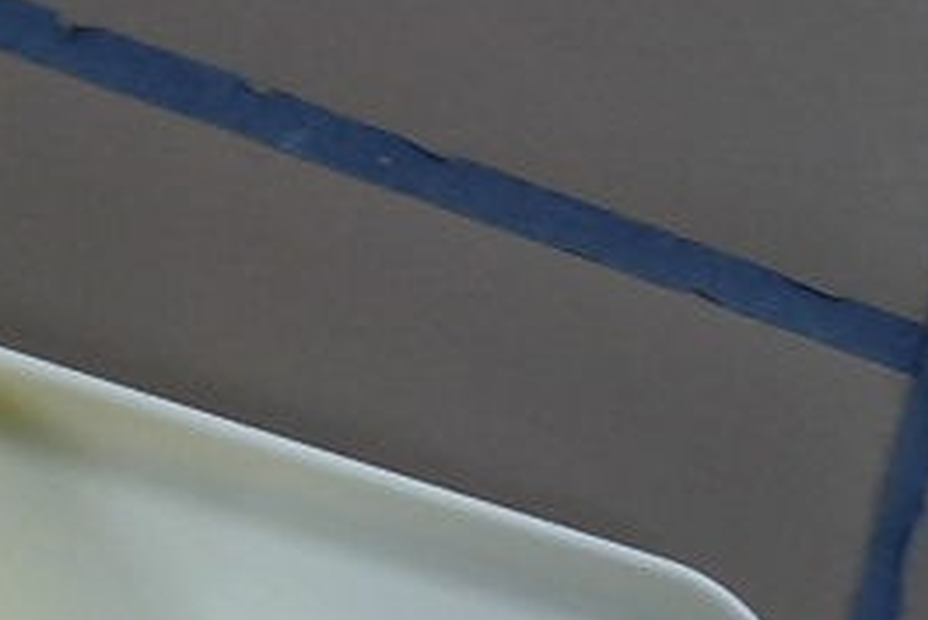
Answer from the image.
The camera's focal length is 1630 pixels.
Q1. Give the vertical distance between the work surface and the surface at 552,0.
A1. 0.0 inches

